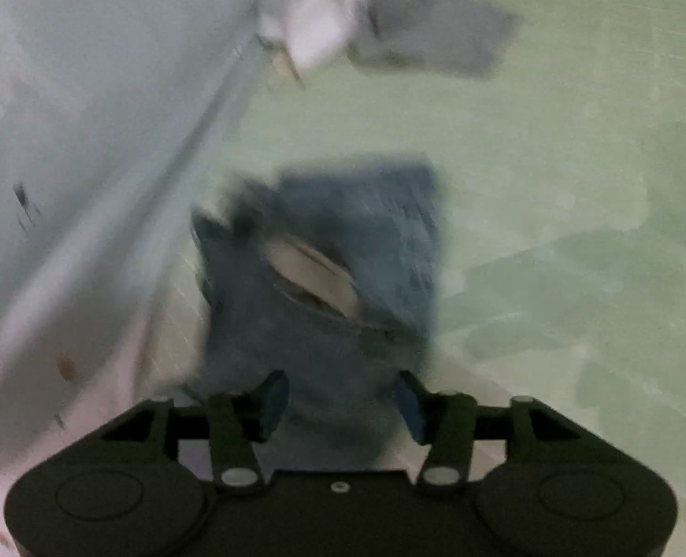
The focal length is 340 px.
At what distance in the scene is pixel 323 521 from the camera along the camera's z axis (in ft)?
0.146

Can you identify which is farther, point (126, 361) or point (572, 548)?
point (126, 361)

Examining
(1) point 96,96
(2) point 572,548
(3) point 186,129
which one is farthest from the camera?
(3) point 186,129

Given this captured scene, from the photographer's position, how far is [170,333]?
0.442 m

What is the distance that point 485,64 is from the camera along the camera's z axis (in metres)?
0.215

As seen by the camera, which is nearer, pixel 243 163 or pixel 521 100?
pixel 521 100

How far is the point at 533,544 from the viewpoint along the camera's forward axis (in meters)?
0.033

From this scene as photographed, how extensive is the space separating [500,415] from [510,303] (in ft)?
0.379

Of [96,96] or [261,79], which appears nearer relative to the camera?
[96,96]

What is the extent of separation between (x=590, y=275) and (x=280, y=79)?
1.329 feet

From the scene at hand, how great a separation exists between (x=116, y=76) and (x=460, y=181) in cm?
35.8

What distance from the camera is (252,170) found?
369 mm

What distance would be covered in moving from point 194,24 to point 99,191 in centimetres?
22.3

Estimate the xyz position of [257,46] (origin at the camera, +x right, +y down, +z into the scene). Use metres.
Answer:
(-0.114, -0.311, 0.377)

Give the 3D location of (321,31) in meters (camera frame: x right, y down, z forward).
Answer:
(-0.023, -0.265, 0.299)

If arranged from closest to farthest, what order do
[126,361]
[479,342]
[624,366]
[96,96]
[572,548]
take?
[572,548] → [624,366] → [479,342] → [96,96] → [126,361]

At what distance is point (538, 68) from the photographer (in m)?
0.191

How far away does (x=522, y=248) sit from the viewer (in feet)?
0.604

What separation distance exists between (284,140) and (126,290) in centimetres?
28.6

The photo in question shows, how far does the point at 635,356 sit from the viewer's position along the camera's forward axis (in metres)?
0.129

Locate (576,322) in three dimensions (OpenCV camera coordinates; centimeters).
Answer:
(12.7, 2.2, 15.6)

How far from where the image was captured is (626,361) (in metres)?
0.132
